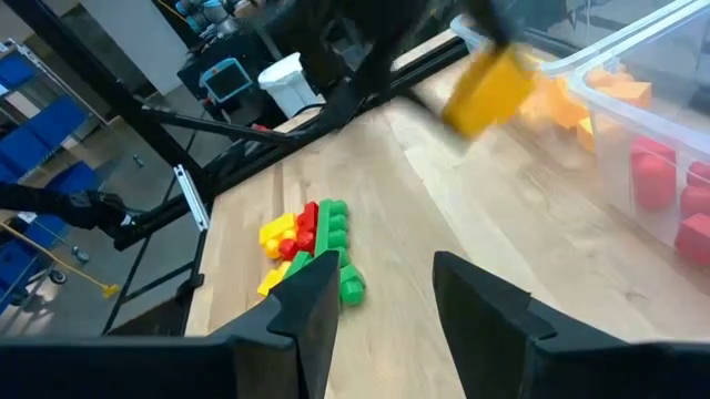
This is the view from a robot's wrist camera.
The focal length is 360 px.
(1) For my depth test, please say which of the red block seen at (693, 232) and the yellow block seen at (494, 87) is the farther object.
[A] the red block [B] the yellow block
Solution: [A] the red block
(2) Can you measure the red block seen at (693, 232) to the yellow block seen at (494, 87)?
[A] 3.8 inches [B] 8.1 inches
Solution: [B] 8.1 inches
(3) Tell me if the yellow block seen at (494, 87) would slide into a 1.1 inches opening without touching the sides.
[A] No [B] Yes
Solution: [A] No
